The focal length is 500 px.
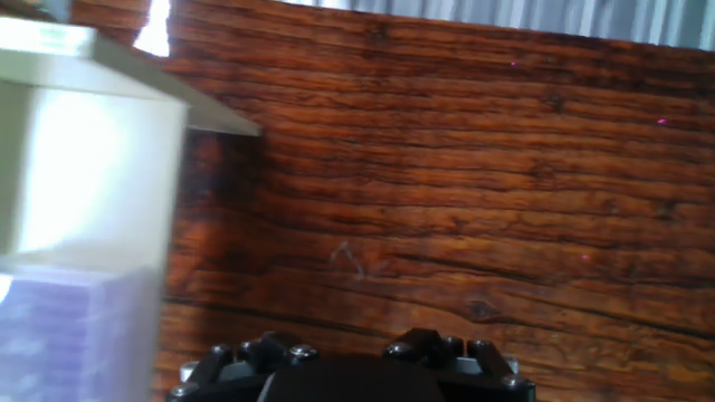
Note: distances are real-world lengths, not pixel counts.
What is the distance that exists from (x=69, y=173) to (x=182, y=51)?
0.981 feet

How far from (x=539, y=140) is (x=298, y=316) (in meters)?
0.34

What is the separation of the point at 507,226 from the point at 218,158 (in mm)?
340

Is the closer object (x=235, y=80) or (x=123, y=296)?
(x=123, y=296)

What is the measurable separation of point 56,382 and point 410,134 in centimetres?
41.7

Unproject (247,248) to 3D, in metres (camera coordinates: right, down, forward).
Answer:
(-0.130, 0.060, 0.580)

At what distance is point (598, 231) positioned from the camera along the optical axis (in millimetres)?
581

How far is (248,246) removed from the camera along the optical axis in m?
0.58

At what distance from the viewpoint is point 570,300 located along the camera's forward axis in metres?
0.58

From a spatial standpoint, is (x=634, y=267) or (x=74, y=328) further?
(x=634, y=267)

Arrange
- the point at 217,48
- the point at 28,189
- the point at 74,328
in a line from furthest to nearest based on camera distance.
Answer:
the point at 217,48 > the point at 28,189 > the point at 74,328

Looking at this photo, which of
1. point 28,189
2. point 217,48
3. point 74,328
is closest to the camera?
point 74,328

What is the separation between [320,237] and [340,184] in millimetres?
65

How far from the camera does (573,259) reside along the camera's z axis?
58.3 cm

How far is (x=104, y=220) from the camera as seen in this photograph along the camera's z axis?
313 mm

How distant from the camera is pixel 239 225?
1.898 feet

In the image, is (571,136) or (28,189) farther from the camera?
(571,136)

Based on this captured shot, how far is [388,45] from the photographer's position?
1.877ft

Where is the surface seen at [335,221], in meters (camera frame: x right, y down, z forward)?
(-0.029, 0.029, 0.579)

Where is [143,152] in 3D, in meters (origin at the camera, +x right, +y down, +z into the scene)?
(-0.134, -0.027, 0.312)

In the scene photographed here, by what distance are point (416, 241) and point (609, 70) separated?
0.959ft

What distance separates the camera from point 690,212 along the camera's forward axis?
1.904 feet

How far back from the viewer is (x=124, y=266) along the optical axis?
0.31 metres
